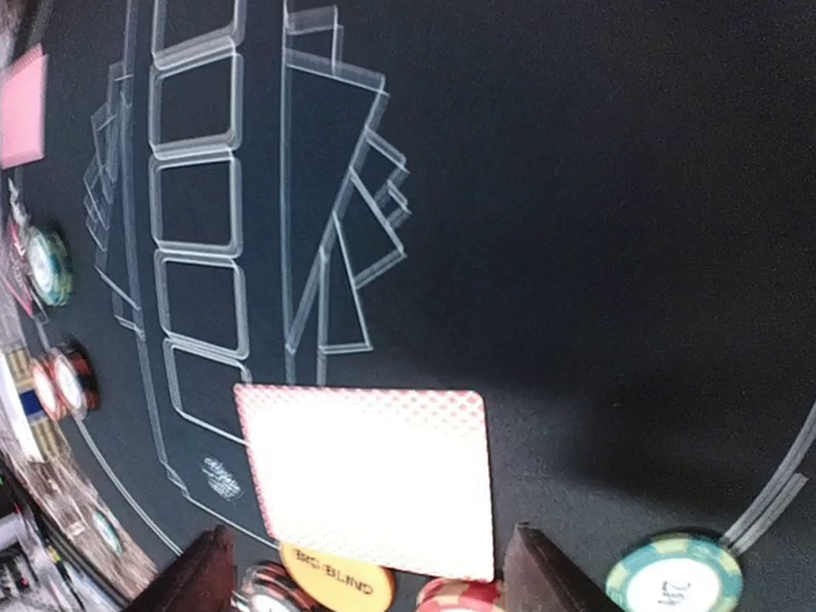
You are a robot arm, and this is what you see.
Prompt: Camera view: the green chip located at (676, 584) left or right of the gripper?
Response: right

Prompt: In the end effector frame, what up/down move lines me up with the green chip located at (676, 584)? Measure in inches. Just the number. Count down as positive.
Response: 0.8

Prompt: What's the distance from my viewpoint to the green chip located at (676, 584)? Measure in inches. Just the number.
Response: 3.7

